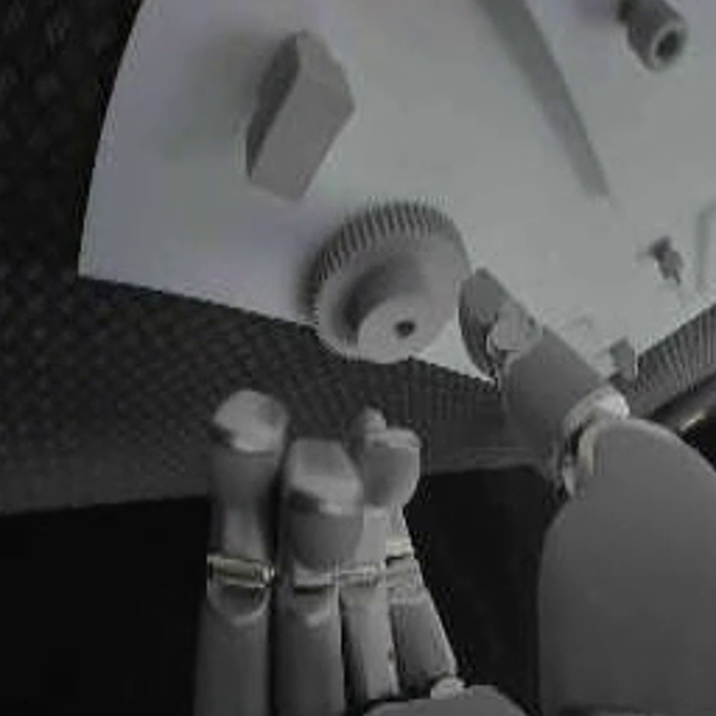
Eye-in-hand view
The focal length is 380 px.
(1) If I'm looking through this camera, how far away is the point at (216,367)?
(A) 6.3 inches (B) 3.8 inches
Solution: (A) 6.3 inches
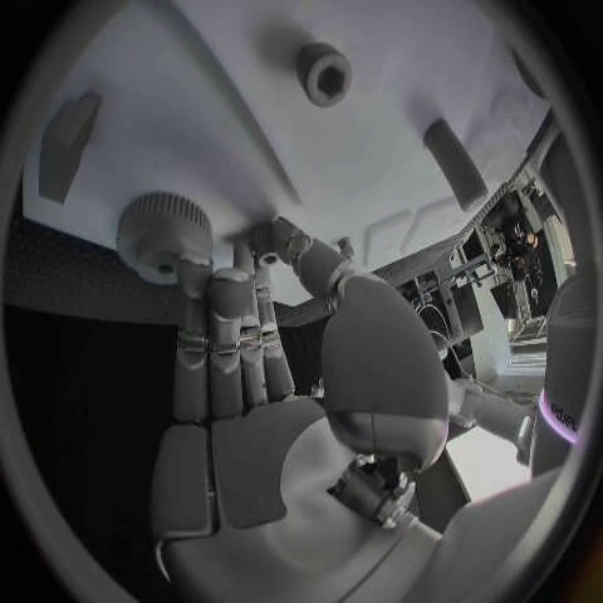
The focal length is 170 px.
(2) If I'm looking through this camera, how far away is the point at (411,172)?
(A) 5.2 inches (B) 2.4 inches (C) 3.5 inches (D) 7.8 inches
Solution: (C) 3.5 inches
